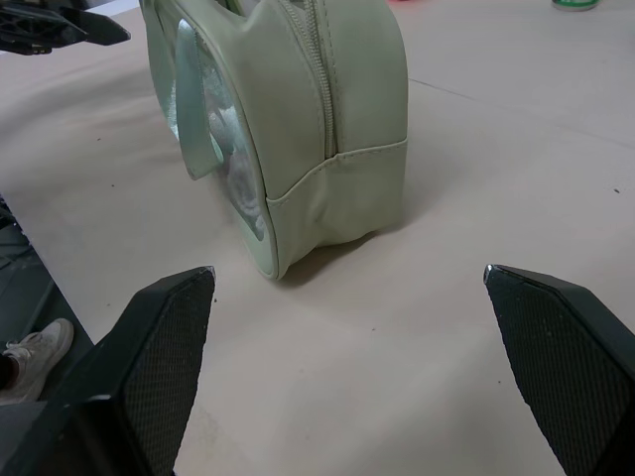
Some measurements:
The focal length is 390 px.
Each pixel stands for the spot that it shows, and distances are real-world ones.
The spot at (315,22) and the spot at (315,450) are 19 cm apart.
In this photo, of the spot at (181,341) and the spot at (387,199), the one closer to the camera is the spot at (181,341).
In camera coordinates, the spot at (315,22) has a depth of 17 cm.
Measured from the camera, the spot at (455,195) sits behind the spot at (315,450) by 10 cm.
